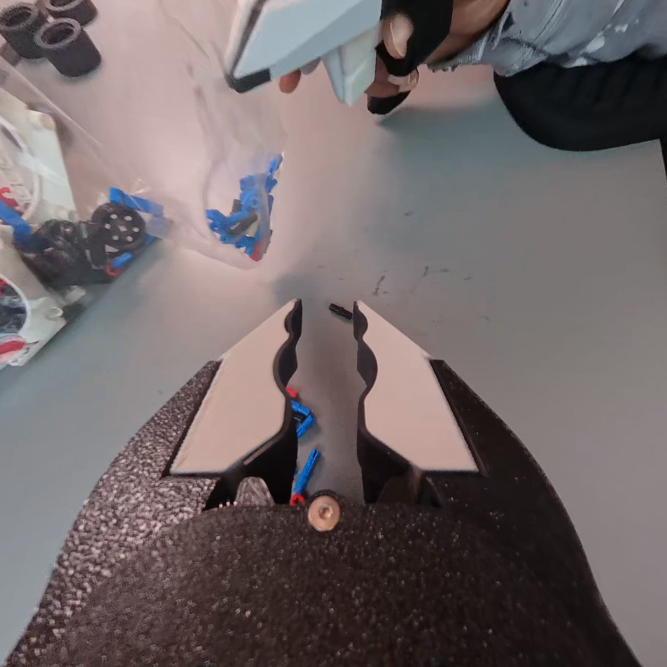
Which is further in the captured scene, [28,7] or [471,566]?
[28,7]

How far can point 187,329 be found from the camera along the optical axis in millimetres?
190

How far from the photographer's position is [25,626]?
14.6cm

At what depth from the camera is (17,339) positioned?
171 millimetres

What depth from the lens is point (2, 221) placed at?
0.153 metres

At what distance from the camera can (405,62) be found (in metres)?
0.135

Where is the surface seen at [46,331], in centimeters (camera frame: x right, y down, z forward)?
(-18.2, -0.1, 17.8)

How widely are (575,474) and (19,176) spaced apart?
1.152 feet

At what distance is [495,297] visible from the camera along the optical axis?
18.4cm

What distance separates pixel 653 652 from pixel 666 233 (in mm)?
238

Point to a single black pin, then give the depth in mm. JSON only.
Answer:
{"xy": [340, 311], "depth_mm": 184}

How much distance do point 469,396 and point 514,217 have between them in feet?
0.596

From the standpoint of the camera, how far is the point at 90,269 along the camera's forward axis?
0.181 metres

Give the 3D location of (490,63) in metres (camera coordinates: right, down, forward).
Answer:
(0.114, -0.196, 0.203)

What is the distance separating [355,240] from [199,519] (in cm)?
18.8

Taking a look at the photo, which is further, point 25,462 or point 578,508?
point 25,462

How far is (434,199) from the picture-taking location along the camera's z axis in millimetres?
210

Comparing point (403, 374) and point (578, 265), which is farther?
point (578, 265)

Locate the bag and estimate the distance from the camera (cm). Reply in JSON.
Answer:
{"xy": [245, 220], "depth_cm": 14.0}
